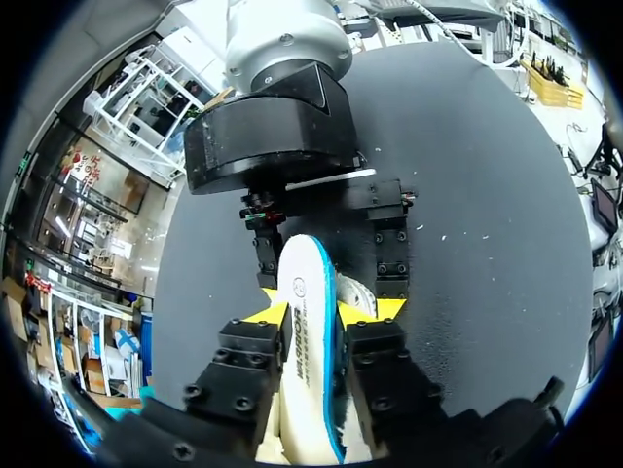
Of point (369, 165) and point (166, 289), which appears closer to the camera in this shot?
point (369, 165)

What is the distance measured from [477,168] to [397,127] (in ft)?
0.332

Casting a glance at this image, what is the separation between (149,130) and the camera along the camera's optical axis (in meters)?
1.789

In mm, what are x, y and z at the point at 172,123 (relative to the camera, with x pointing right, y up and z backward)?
(-2017, 1508, -2153)

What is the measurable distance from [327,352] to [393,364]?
37 mm

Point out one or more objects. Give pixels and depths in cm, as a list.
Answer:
- insole [304,292]: 10.8 cm

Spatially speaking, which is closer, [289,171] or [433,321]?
[289,171]

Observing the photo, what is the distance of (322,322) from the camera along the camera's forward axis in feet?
0.313

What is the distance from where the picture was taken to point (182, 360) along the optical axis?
0.728 feet

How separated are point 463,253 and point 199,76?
4.005 metres

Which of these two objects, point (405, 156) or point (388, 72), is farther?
point (388, 72)

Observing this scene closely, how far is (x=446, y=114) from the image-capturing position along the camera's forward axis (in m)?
0.175

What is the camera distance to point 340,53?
102 millimetres

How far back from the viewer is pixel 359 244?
6.81 inches

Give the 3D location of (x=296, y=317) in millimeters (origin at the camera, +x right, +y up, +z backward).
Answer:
(-10, -51, -110)

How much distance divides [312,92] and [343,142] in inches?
1.23

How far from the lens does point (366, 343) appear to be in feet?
0.229

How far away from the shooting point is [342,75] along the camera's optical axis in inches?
5.10
